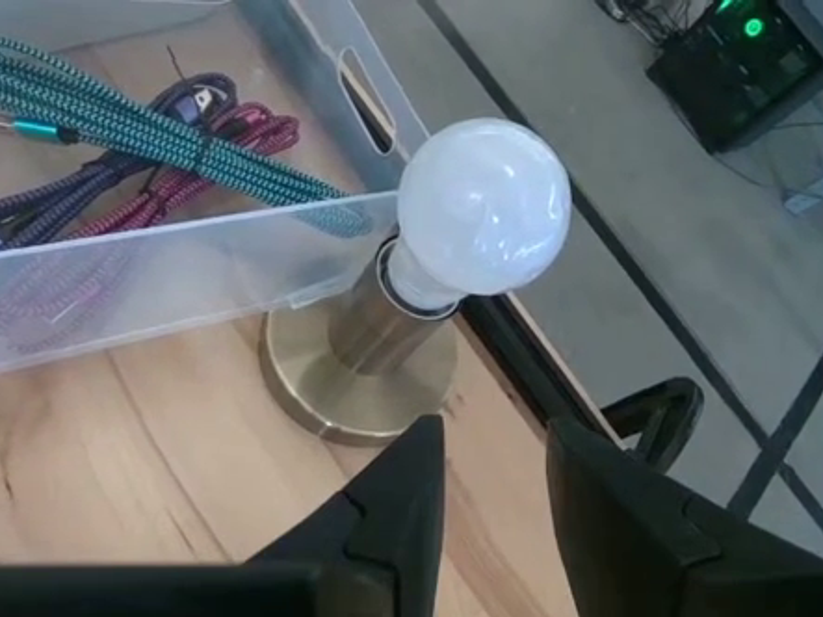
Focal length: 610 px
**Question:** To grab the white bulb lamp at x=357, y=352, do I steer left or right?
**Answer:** Left.

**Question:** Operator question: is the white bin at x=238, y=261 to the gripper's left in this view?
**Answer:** Yes.

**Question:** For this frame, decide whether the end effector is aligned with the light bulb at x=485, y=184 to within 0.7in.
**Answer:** No.

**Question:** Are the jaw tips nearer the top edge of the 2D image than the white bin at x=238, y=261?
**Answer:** No.

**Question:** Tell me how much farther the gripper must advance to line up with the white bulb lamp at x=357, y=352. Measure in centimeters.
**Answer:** About 15.6cm.

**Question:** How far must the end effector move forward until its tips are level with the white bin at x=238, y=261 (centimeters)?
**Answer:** About 12.1cm.

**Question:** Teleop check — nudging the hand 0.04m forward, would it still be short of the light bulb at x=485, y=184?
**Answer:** Yes.

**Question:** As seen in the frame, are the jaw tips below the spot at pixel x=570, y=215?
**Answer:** Yes.

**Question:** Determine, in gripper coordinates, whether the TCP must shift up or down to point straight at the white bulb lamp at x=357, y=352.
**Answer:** Down.

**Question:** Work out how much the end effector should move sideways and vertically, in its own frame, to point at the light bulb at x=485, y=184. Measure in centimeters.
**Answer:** Right 0.3cm, then up 3.4cm.

